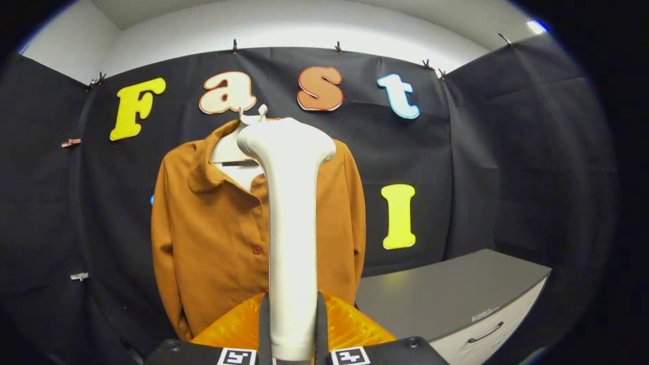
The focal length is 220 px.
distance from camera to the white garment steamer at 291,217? about 5.0 in
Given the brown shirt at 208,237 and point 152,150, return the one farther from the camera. point 152,150
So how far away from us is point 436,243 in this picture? about 38.3 in
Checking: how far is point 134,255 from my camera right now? about 24.2 in
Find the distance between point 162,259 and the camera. about 12.9 in
